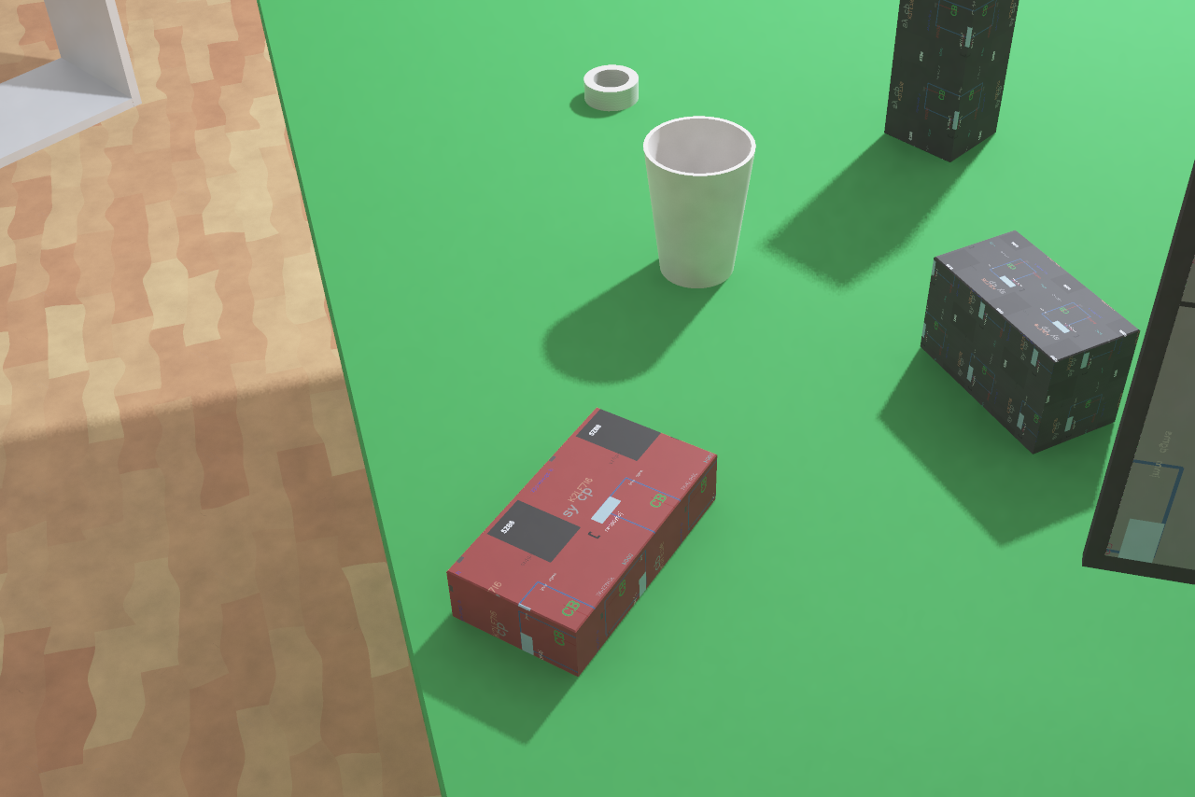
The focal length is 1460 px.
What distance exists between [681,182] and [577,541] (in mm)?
298

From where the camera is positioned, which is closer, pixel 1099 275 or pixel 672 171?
pixel 672 171

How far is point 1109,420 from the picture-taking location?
96.2cm

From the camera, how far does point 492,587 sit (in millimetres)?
820

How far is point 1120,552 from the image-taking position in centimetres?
72.7

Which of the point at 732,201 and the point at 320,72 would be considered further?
the point at 320,72

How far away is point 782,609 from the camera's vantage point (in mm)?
855

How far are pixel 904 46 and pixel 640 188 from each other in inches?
9.52

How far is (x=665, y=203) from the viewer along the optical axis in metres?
1.041

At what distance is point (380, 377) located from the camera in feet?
3.353

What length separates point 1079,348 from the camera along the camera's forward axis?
902mm

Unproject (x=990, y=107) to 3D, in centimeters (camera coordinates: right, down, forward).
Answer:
(32.5, -24.1, 121.0)

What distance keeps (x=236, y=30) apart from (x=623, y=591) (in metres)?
2.233

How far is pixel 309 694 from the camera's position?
5.286ft

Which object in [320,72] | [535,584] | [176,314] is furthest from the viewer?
[176,314]

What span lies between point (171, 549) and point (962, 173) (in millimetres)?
1072

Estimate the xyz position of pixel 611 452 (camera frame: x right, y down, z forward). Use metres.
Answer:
(0.009, 0.033, 0.900)

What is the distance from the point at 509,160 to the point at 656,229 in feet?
0.688

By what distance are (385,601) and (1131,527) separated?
3.711 feet

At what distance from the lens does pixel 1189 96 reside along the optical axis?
1.276 meters

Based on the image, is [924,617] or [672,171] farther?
[672,171]

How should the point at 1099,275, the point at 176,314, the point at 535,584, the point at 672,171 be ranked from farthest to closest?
the point at 176,314 > the point at 1099,275 > the point at 672,171 > the point at 535,584

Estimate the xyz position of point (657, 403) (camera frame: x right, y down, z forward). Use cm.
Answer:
(4.1, 0.3, 99.3)
